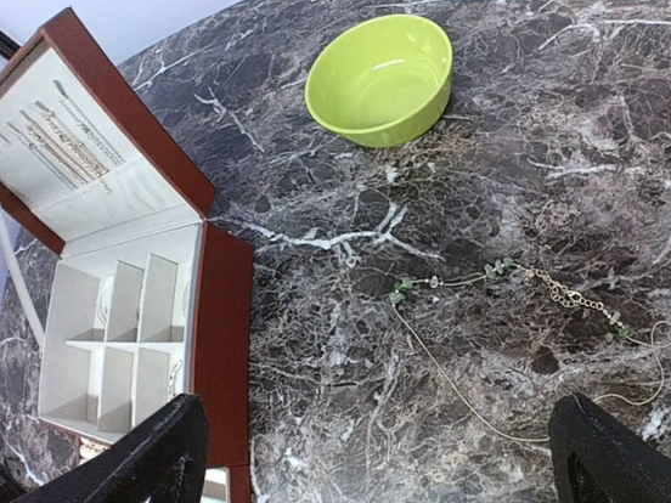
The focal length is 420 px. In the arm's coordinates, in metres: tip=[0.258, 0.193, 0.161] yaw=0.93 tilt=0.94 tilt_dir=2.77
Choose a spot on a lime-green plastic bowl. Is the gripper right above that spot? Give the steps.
Lime-green plastic bowl: at (379, 83)
Spot straight below the gripper: (470, 406)
Error right in the picture ≈ -0.049 m
Error up in the picture ≈ 0.245 m
Picture right, in the arm's axes = (cos(yaw), sin(yaw)) = (cos(0.93), sin(0.93)) = (0.598, 0.802)
Picture up, in the arm's axes = (-sin(yaw), cos(yaw)) = (-0.802, 0.598)
Move = error right × picture right + error up × picture up = -0.049 × (0.598, 0.802) + 0.245 × (-0.802, 0.598) = (-0.226, 0.107) m
New position = tip + move = (0.258, 0.193) + (-0.226, 0.107) = (0.032, 0.300) m
Length of the move = √((-0.226)² + 0.107²) = 0.250 m
Lined up (within 0.02 m)? 0.250 ≥ 0.02, so no
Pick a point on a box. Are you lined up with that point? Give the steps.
Box: at (147, 326)
Spot straight below the gripper: (470, 406)
Error right in the picture ≈ -0.252 m
Error up in the picture ≈ 0.053 m
Picture right, in the arm's axes = (cos(yaw), sin(yaw)) = (cos(0.93), sin(0.93)) = (0.598, 0.802)
Picture up, in the arm's axes = (-sin(yaw), cos(yaw)) = (-0.802, 0.598)
Move = error right × picture right + error up × picture up = -0.252 × (0.598, 0.802) + 0.053 × (-0.802, 0.598) = (-0.193, -0.170) m
New position = tip + move = (0.258, 0.193) + (-0.193, -0.170) = (0.065, 0.023) m
Length of the move = √((-0.193)² + (-0.170)²) = 0.257 m
Lined up (within 0.02 m)? 0.257 ≥ 0.02, so no
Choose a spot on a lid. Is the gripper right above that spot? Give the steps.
Lid: at (90, 165)
Spot straight below the gripper: (470, 406)
Error right in the picture ≈ -0.249 m
Error up in the picture ≈ 0.156 m
Picture right, in the arm's axes = (cos(yaw), sin(yaw)) = (cos(0.93), sin(0.93)) = (0.598, 0.802)
Picture up, in the arm's axes = (-sin(yaw), cos(yaw)) = (-0.802, 0.598)
Move = error right × picture right + error up × picture up = -0.249 × (0.598, 0.802) + 0.156 × (-0.802, 0.598) = (-0.274, -0.106) m
New position = tip + move = (0.258, 0.193) + (-0.274, -0.106) = (-0.016, 0.087) m
Length of the move = √((-0.274)² + (-0.106)²) = 0.294 m
Lined up (within 0.02 m)? 0.294 ≥ 0.02, so no
